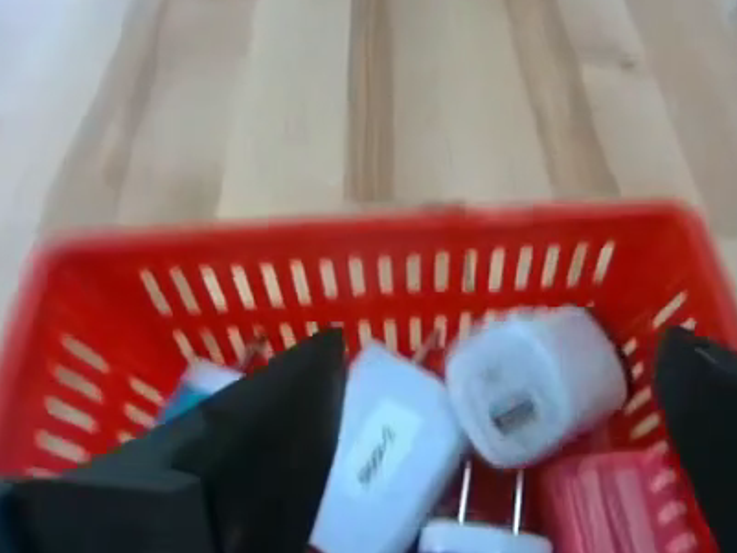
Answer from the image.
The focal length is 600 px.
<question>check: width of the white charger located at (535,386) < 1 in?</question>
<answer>No</answer>
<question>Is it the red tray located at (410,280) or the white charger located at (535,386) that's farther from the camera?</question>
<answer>The red tray</answer>
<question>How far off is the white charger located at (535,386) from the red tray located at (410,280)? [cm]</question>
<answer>4.3 cm</answer>
